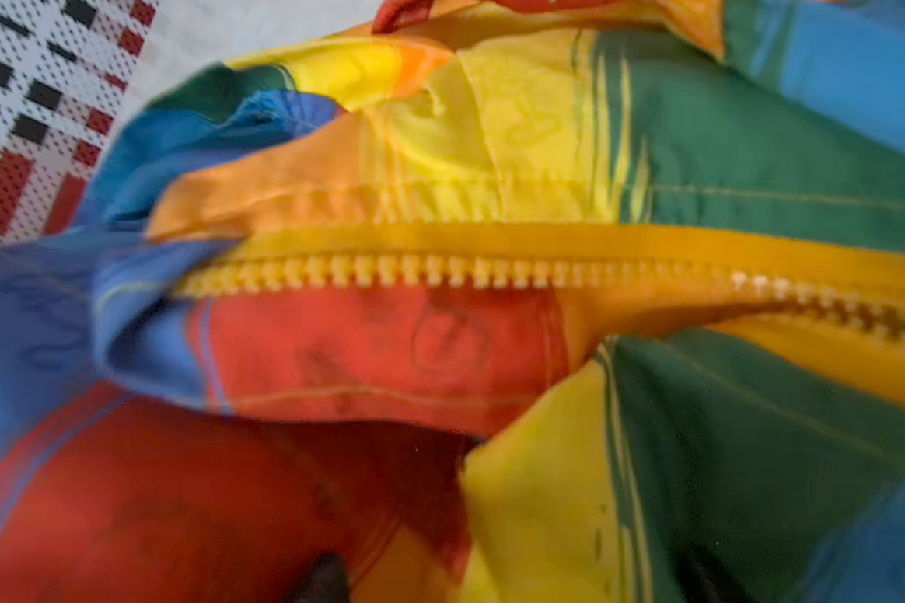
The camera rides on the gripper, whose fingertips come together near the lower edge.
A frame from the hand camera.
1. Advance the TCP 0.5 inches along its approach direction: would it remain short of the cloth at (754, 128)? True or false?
True
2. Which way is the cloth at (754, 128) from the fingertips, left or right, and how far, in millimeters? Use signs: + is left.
-40
